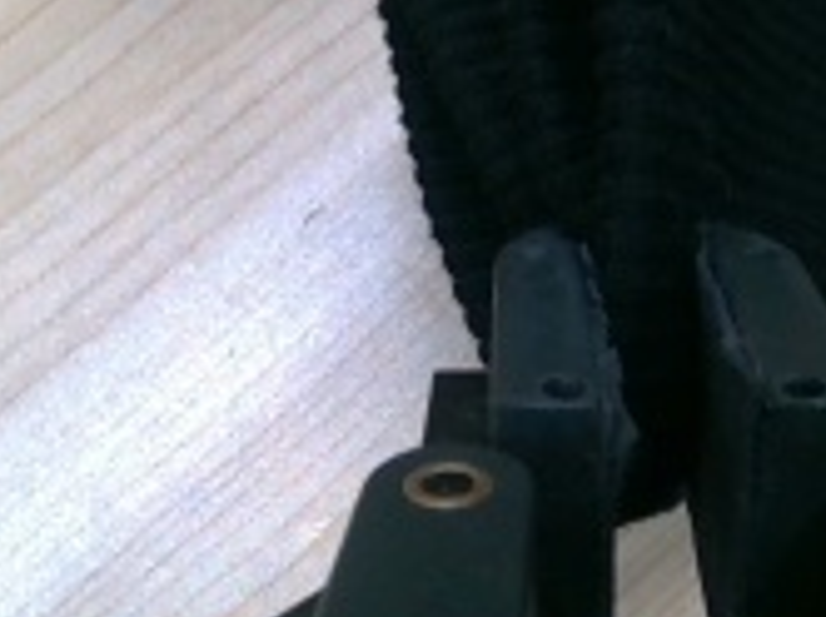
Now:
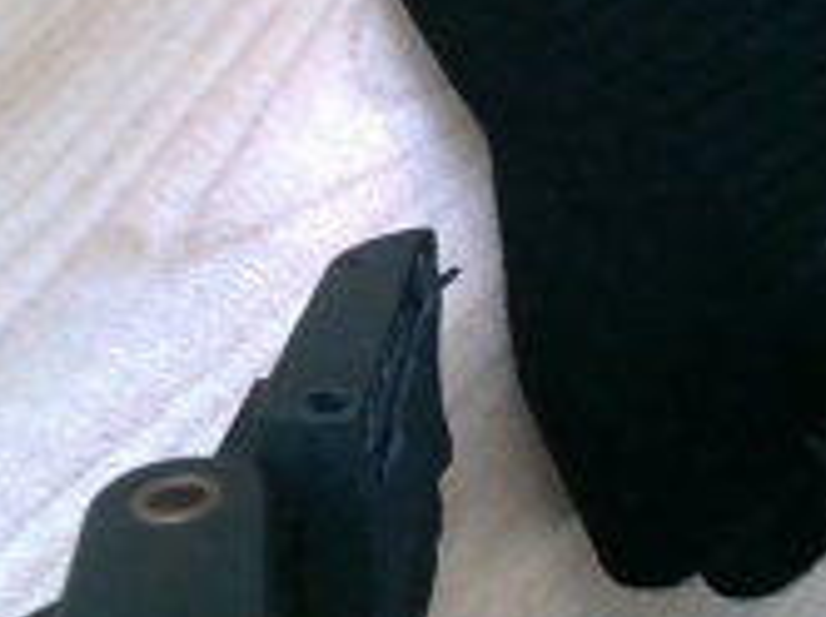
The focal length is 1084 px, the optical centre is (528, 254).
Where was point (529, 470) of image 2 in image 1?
out of view
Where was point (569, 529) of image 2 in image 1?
out of view
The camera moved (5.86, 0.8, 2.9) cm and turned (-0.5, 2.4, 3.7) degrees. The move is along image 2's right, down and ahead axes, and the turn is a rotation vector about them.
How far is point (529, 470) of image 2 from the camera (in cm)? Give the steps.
Match in image 1: out of view, so can't triangulate
Depth by eye ≈ 13.0 cm
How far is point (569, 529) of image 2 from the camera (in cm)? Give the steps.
Match in image 1: out of view, so can't triangulate
Depth by eye ≈ 12.9 cm
